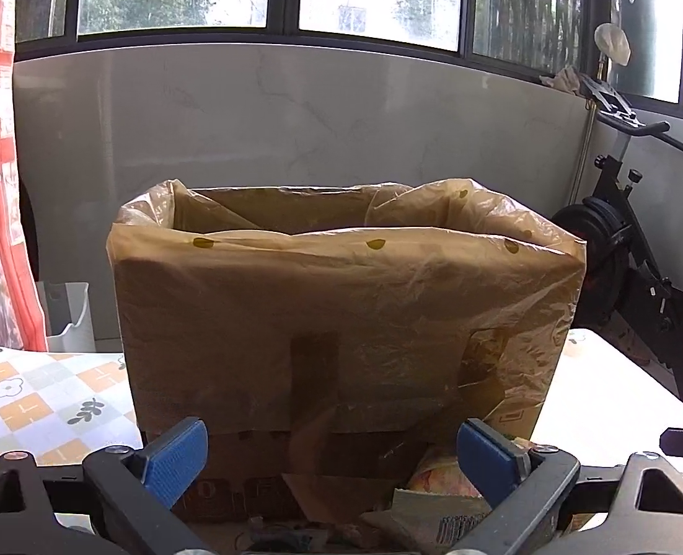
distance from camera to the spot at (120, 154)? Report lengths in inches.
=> 51.1 in.
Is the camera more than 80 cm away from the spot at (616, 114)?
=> Yes.
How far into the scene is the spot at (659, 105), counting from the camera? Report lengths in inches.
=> 61.1 in.
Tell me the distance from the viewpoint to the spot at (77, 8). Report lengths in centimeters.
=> 115.5 cm.
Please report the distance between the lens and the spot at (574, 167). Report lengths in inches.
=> 73.7 in.
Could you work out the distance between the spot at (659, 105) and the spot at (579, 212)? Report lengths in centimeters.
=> 67.7 cm.
